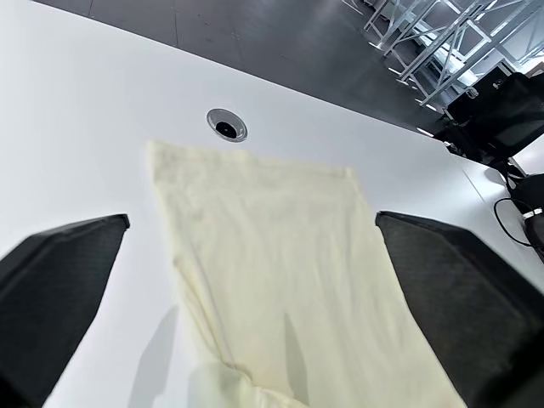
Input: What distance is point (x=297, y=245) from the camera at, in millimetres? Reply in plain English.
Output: The camera depth at point (x=297, y=245) is 309 millimetres.
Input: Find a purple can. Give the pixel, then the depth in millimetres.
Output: This photo doesn't show any purple can.
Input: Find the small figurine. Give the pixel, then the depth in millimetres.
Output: I can't spot any small figurine.
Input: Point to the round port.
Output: (x=226, y=126)
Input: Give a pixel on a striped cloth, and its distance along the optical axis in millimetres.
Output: No striped cloth in view, so I can't say.
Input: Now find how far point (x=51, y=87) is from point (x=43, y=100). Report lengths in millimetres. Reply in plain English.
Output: From point (x=43, y=100) to point (x=51, y=87) it is 21 millimetres.
